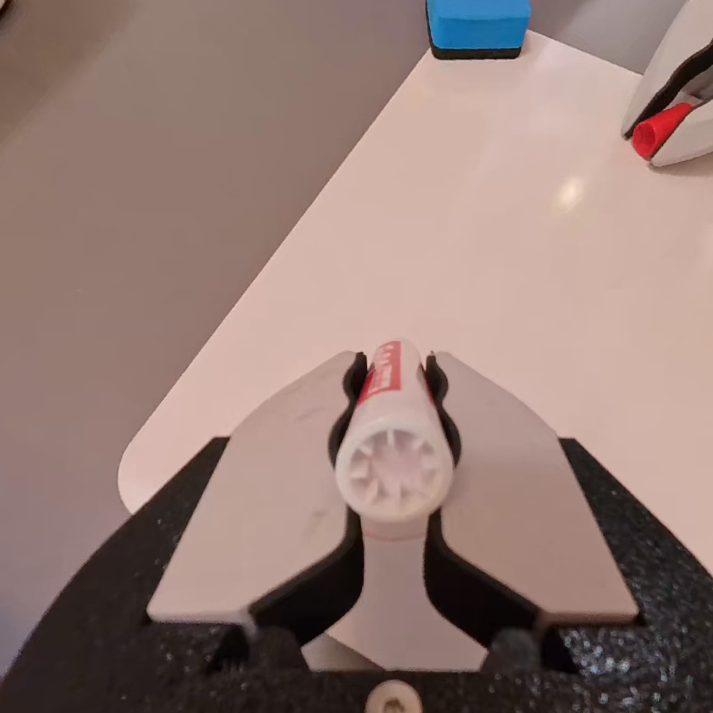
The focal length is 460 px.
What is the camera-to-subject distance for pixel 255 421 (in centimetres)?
10.0

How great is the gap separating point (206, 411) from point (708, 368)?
217mm

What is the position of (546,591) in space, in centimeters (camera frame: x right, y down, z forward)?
(2.7, 3.4, 6.0)

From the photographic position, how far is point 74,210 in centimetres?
23.7

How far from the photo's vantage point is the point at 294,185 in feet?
0.78

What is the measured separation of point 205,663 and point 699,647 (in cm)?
6.2

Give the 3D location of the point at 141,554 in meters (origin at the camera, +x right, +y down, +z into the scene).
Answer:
(-0.033, 0.031, 0.071)

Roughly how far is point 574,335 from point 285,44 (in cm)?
22.6

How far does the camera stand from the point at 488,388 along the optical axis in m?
0.11

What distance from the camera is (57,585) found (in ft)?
0.56

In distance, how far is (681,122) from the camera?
212mm

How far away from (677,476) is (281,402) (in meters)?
0.17

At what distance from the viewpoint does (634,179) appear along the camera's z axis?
23.1cm

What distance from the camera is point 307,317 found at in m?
0.21

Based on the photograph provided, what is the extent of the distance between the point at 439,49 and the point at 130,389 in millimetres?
235

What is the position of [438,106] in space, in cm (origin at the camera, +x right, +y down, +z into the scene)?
(4.5, -13.1, 25.5)

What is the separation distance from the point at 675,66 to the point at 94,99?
28.9 cm

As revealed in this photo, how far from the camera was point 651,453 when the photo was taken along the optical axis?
0.18 metres
